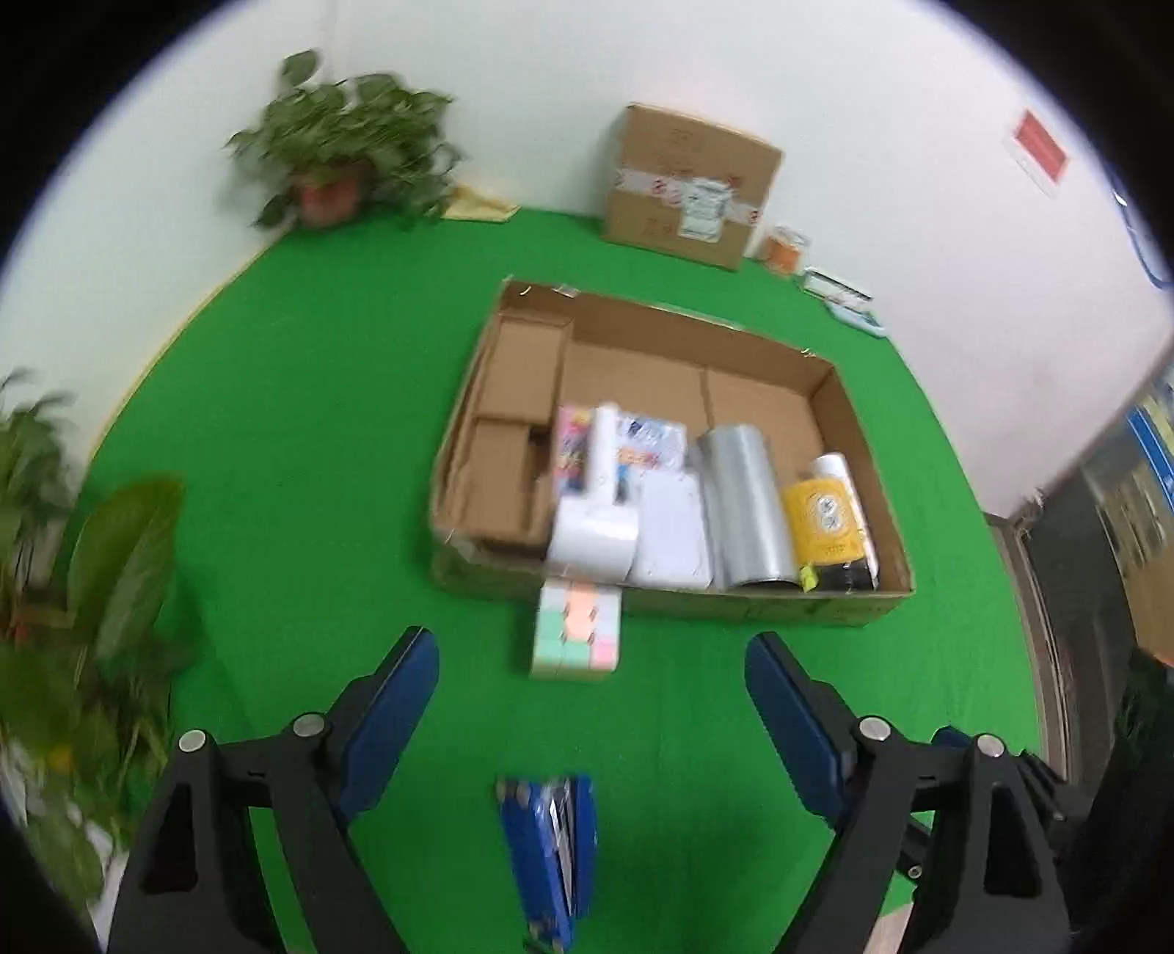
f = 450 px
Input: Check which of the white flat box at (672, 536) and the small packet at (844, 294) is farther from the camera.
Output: My answer is the small packet.
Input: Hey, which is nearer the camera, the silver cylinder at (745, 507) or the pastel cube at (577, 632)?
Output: Should be the pastel cube.
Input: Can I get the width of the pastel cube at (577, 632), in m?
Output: Around 0.059 meters across.
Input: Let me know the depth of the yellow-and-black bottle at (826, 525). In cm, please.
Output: Roughly 34.8 centimeters.
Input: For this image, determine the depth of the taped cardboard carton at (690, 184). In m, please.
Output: 0.639 meters from the camera.
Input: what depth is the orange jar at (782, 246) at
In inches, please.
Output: I'd estimate 30.7 inches.
